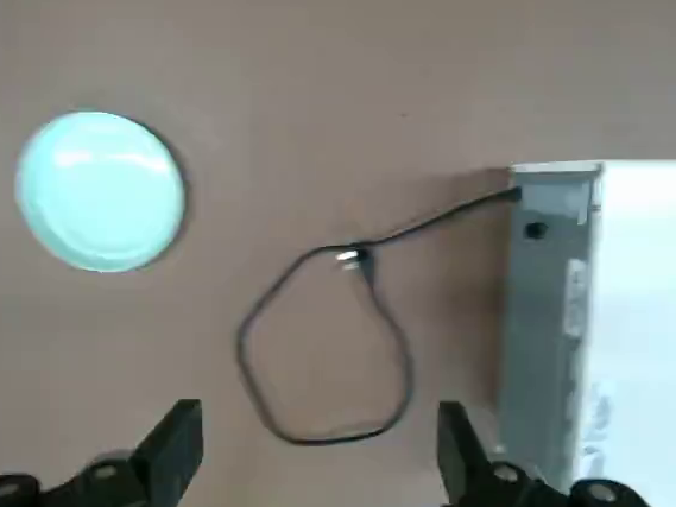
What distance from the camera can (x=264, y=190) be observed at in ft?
1.839

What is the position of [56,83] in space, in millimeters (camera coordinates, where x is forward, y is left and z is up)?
(535, 324, 195)

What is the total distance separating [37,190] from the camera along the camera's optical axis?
1.795 ft

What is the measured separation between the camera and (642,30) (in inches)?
21.28

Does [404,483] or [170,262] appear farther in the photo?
[404,483]

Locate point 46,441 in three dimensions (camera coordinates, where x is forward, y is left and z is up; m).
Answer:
(0.608, 0.386, -0.249)

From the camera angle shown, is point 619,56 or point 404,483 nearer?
point 619,56

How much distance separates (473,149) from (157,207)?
15.20 inches

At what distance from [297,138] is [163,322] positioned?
28.5 centimetres

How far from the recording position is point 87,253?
56.1 cm

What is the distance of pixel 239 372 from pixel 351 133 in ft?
1.094

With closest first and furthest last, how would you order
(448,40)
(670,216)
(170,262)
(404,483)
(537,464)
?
1. (670,216)
2. (537,464)
3. (448,40)
4. (170,262)
5. (404,483)

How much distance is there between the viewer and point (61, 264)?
56.9 cm

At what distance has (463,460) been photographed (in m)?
0.105

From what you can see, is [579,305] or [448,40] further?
[448,40]

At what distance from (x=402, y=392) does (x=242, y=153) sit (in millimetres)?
367

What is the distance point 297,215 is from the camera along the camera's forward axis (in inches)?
22.29

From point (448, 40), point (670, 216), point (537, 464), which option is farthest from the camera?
point (448, 40)

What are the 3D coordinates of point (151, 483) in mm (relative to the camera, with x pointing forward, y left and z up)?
(108, 44, -54)

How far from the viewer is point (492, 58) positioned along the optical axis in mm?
542

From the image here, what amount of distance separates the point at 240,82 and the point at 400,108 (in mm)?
190

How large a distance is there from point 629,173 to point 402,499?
512 millimetres

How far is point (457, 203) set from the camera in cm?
56.8
